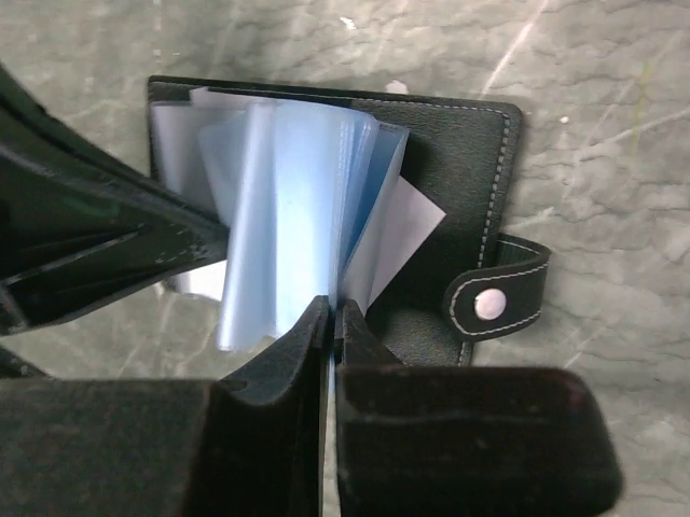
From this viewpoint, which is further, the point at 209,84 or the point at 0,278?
the point at 209,84

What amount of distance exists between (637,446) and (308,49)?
18.3cm

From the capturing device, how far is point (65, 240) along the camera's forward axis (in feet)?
0.461

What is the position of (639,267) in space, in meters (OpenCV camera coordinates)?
(0.088, 0.004, 0.129)

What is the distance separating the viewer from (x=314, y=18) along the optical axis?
15.4 centimetres

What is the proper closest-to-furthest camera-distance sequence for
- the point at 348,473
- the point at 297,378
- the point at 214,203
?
the point at 348,473, the point at 297,378, the point at 214,203

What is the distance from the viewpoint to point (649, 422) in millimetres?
139

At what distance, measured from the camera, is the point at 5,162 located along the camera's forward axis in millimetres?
119

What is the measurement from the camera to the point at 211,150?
179 millimetres

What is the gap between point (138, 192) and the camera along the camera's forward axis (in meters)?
0.153

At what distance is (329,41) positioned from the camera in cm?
15.4

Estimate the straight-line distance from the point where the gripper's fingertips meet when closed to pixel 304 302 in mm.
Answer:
18

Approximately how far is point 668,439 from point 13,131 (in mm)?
224

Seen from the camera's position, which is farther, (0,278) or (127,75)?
(127,75)

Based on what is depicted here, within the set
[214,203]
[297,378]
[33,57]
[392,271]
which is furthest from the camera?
[33,57]

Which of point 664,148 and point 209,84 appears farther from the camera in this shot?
point 209,84

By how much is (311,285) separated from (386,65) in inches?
3.25

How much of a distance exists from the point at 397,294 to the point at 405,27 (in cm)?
9.3

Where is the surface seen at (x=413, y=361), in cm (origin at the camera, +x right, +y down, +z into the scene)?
(2.4, 4.2, 16.7)

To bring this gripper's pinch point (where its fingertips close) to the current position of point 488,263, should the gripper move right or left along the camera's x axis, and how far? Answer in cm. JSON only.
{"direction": "right", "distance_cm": 4.9}

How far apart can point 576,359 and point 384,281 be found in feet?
0.234

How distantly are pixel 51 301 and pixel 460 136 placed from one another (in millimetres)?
152

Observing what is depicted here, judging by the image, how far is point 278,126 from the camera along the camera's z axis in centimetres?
15.5

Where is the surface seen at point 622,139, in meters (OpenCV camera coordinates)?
(0.079, -0.034, 0.123)

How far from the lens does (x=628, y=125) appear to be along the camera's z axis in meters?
0.122

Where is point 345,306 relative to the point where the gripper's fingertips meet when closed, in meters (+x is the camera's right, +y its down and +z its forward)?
(0.001, -0.001, -0.014)

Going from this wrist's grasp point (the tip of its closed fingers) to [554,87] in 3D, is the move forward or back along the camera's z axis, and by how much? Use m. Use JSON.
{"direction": "back", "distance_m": 0.022}
